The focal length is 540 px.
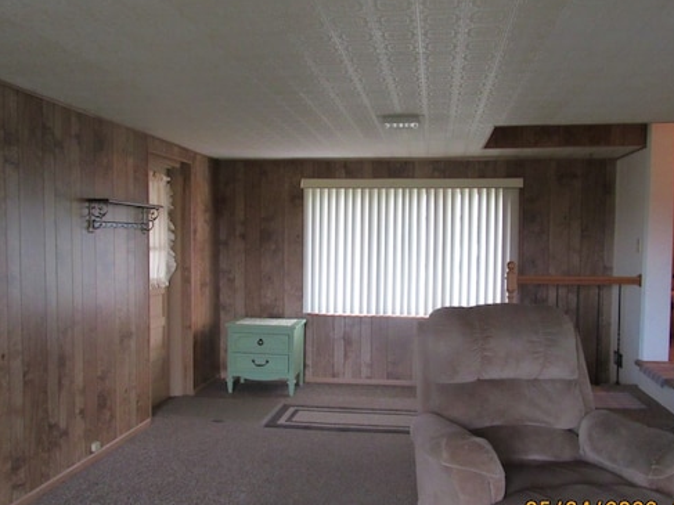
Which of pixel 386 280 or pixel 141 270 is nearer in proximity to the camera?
pixel 141 270

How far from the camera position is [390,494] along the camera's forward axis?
113 inches

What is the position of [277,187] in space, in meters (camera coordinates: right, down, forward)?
(-0.58, -0.64, 5.35)

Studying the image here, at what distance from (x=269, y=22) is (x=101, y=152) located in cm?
198

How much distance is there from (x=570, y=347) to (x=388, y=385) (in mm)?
2910

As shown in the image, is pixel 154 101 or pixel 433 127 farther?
pixel 433 127

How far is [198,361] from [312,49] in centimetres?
356

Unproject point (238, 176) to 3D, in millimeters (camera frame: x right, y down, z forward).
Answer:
(-966, -747, 5377)

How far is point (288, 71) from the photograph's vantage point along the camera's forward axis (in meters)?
2.46

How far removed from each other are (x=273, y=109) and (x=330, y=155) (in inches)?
67.7

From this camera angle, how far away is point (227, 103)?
3.05m

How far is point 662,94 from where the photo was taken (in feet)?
8.99

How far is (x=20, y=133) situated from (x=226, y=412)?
8.41 ft

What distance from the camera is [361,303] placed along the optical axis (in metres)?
5.28

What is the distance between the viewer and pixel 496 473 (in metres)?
1.85

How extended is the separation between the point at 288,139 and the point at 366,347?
2225 millimetres

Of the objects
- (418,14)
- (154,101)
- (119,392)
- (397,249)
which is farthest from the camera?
(397,249)

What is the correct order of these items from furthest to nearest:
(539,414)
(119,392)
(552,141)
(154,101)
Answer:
(552,141) > (119,392) > (154,101) > (539,414)

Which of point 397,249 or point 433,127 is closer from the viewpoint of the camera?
point 433,127

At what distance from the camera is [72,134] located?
3184mm

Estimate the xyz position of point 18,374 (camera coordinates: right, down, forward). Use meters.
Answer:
(-1.61, 0.62, 2.76)

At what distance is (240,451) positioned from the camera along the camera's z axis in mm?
3526

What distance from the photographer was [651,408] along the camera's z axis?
3786 mm
